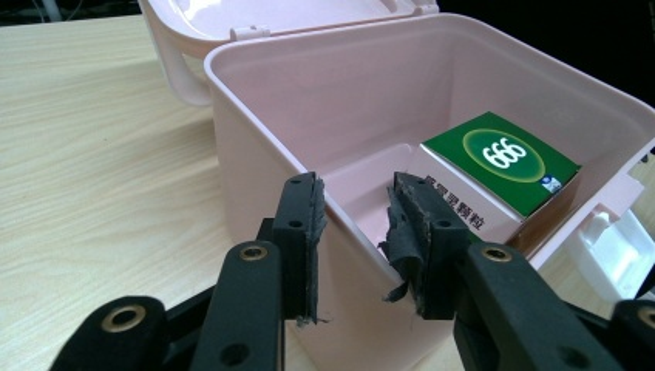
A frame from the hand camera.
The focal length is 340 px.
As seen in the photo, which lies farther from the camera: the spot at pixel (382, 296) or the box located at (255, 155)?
the box located at (255, 155)
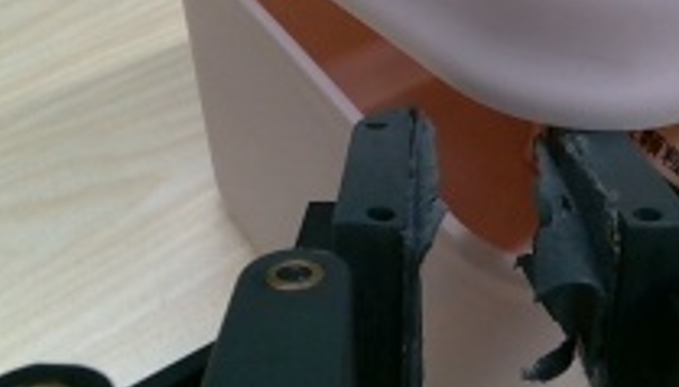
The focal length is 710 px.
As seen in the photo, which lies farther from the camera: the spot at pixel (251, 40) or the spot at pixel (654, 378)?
the spot at pixel (251, 40)
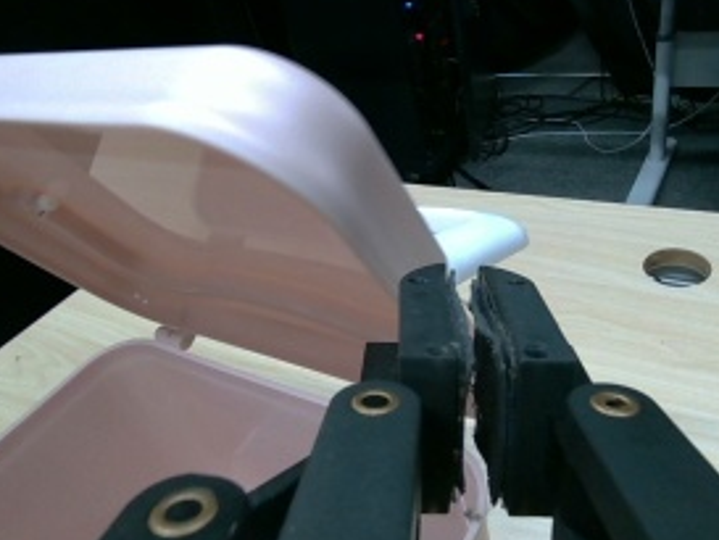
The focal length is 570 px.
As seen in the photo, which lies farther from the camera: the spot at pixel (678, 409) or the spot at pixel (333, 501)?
the spot at pixel (678, 409)
